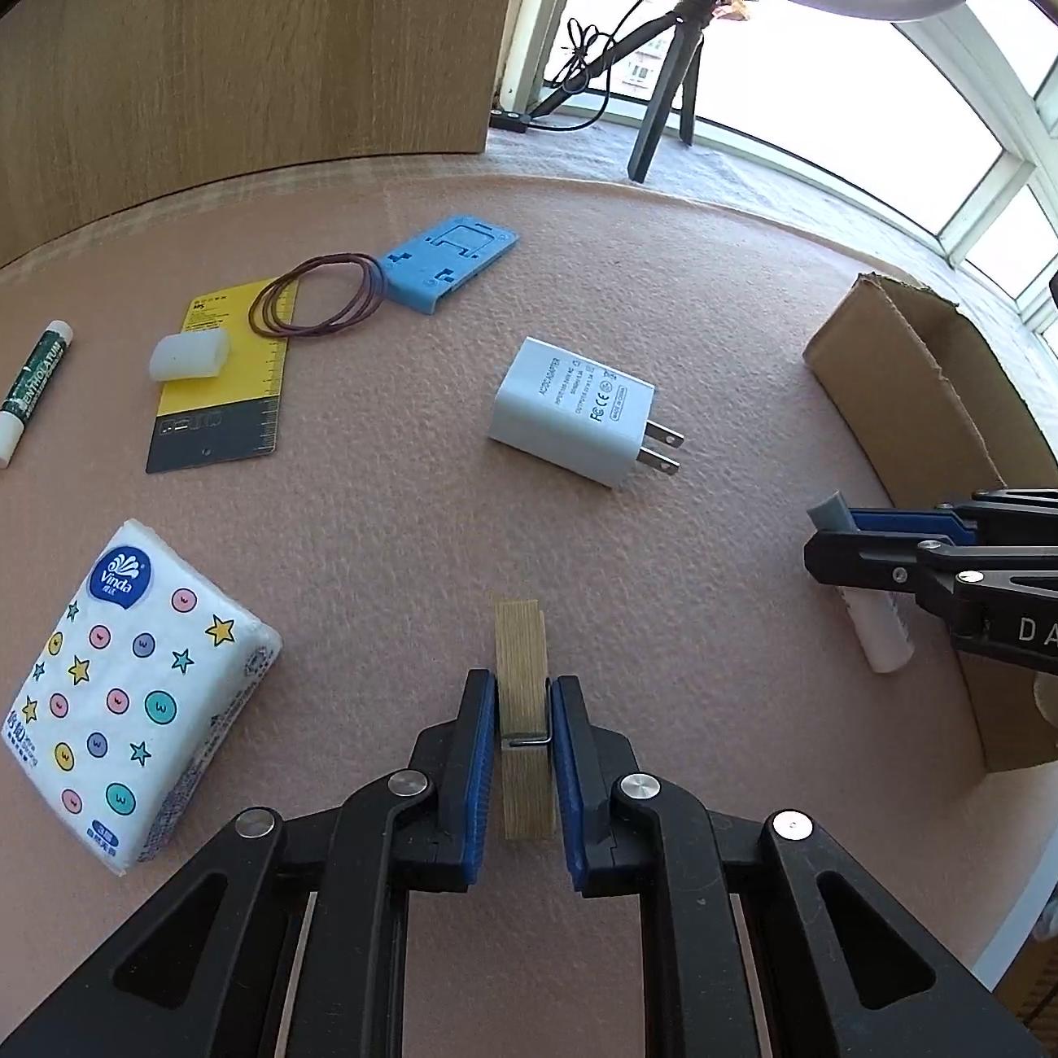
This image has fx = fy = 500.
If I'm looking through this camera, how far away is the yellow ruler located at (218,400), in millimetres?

about 147 millimetres

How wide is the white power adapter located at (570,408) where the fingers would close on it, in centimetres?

about 4.6 centimetres

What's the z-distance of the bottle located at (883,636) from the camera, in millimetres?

about 156 millimetres

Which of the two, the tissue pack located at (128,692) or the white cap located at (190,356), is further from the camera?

the white cap

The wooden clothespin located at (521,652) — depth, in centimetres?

about 12.2 centimetres

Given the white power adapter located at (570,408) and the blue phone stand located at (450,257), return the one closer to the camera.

the white power adapter

